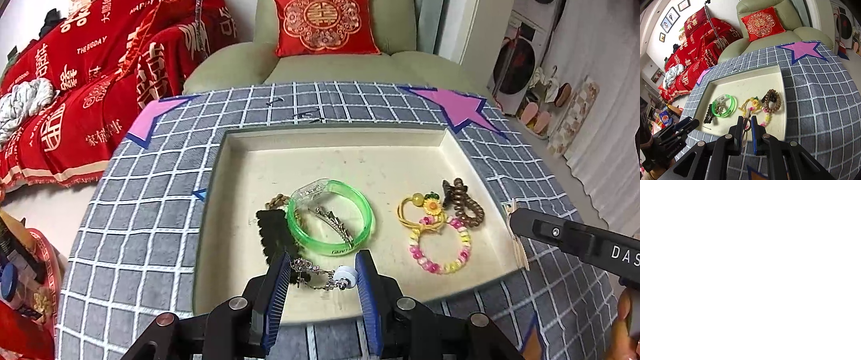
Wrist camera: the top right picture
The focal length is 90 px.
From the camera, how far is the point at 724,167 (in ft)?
0.132

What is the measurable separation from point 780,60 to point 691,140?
1.505ft

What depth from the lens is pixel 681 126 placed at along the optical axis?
0.157 metres

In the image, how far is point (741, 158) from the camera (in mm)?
160

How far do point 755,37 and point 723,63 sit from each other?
1.859 feet

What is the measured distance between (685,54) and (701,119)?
196.2 cm

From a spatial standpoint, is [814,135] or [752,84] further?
[752,84]

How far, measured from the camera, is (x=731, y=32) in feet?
4.073

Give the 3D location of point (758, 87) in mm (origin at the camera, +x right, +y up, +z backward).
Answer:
(25, 8, -271)

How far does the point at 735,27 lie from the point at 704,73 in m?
1.310

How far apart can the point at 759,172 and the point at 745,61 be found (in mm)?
412

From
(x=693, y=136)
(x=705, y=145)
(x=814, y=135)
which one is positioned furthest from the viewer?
(x=693, y=136)

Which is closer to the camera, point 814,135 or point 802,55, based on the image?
point 814,135

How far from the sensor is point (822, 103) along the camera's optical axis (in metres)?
0.162

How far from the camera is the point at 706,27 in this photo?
112.7 centimetres

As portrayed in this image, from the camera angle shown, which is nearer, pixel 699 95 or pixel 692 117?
pixel 692 117

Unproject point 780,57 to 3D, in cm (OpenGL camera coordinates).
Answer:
(11.8, 12.6, -32.3)

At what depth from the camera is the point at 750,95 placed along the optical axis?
262 millimetres

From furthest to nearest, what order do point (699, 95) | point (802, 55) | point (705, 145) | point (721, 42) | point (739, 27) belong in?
1. point (739, 27)
2. point (721, 42)
3. point (699, 95)
4. point (802, 55)
5. point (705, 145)

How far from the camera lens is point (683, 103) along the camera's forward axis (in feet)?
5.315

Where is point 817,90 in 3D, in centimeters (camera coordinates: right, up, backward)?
(17.6, 0.2, -18.5)

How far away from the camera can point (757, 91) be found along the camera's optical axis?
26.3 cm

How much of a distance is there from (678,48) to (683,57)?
1.031 ft
